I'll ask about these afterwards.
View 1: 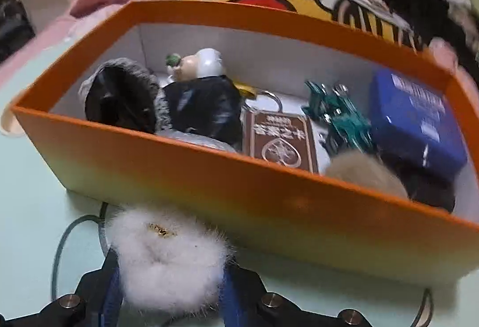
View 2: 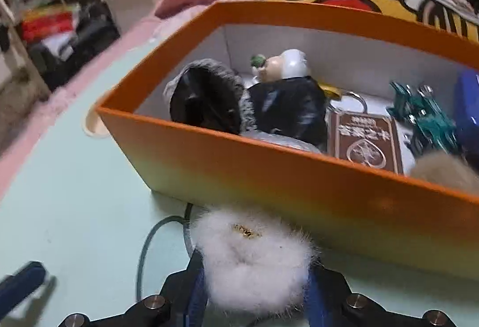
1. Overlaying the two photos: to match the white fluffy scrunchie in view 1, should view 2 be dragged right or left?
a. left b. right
a
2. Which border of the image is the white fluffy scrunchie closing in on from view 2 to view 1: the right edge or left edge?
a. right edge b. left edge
b
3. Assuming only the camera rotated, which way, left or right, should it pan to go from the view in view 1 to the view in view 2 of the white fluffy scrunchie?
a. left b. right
a
